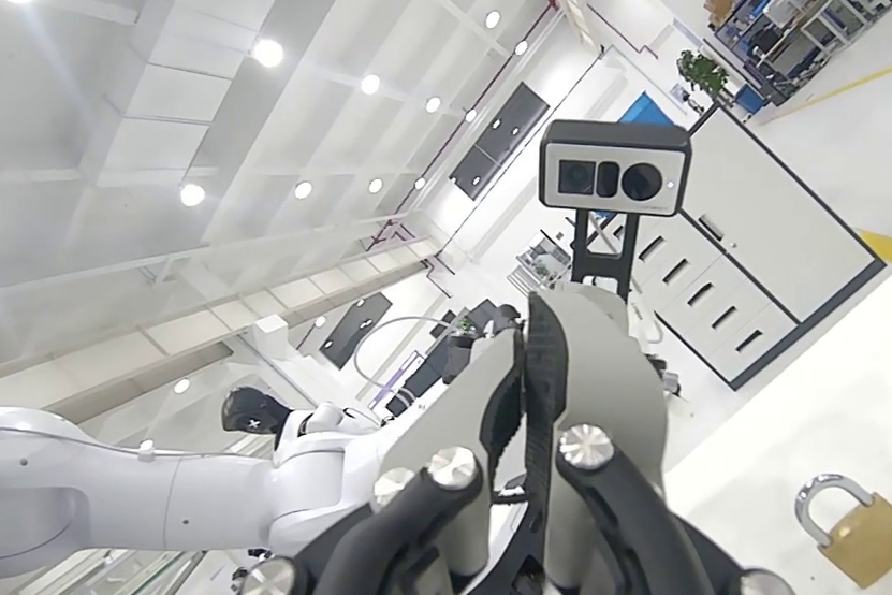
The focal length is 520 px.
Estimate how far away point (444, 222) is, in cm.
648.9
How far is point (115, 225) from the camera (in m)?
3.891
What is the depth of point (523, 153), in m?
6.085
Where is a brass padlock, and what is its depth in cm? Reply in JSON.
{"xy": [874, 535], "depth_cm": 26.7}
